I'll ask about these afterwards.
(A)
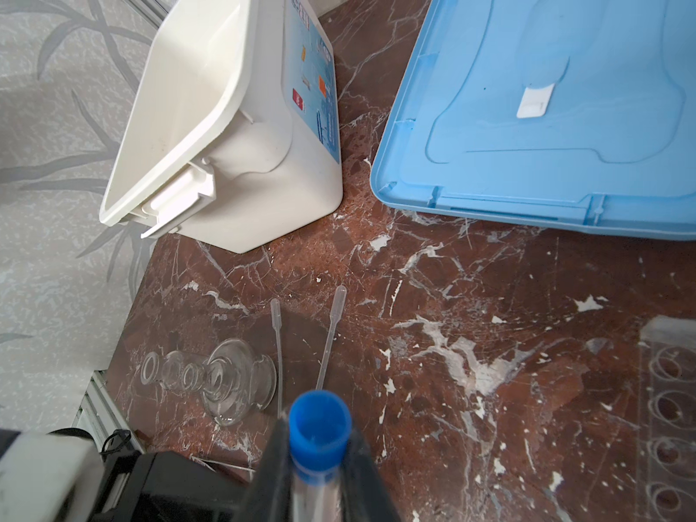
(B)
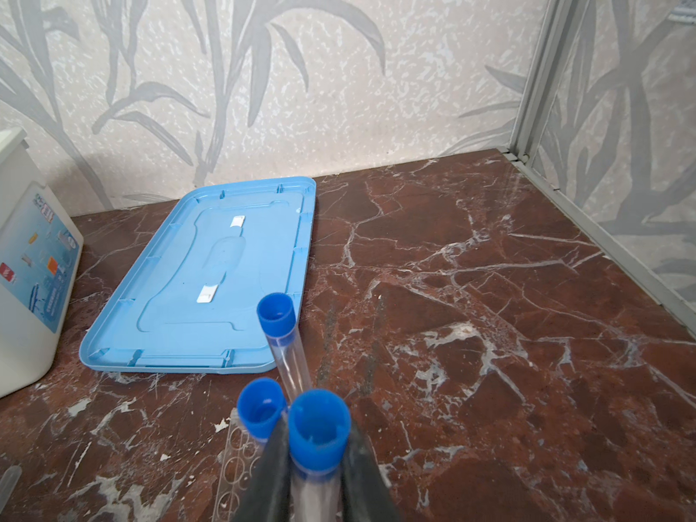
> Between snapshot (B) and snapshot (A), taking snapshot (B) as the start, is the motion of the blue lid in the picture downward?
Yes
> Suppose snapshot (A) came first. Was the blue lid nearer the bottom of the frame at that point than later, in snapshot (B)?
Yes
